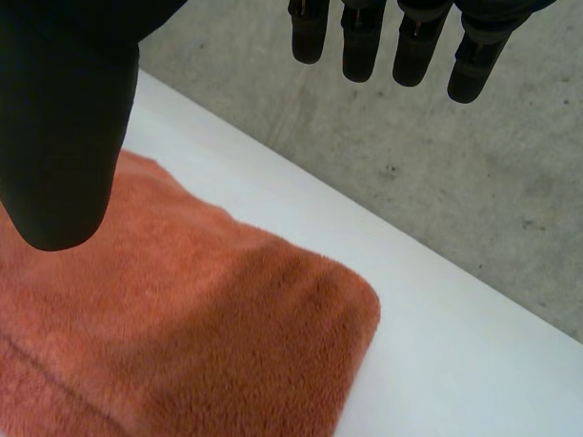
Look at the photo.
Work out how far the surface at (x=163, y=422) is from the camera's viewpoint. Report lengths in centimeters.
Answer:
15 cm.
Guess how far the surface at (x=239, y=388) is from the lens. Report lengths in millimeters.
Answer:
168 mm.
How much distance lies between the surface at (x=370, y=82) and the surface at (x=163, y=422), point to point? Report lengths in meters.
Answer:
0.51 m.
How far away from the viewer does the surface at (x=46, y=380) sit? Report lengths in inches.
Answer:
6 in.
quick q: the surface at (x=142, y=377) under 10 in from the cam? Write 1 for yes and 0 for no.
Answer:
1
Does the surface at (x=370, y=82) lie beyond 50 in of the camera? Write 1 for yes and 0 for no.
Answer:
0
